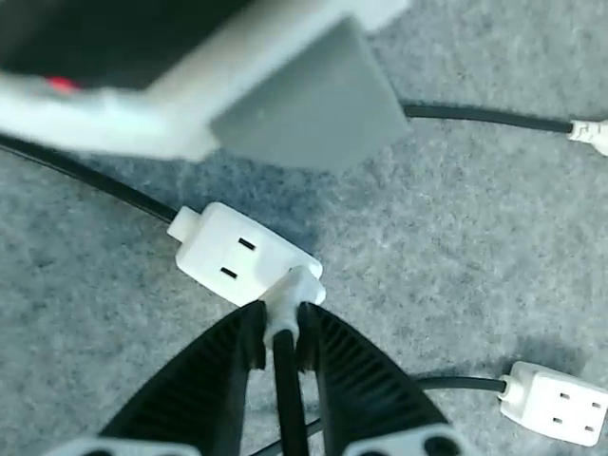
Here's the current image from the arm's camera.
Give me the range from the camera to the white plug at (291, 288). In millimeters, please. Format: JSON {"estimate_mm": 133}
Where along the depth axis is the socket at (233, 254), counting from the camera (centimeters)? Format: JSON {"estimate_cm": 15.3}
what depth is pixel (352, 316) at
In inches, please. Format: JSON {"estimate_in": 7.3}
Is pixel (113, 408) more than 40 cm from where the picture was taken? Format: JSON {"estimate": false}
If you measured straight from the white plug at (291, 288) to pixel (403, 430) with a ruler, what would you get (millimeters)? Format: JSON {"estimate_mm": 61}
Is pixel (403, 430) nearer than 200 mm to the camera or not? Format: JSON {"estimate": true}
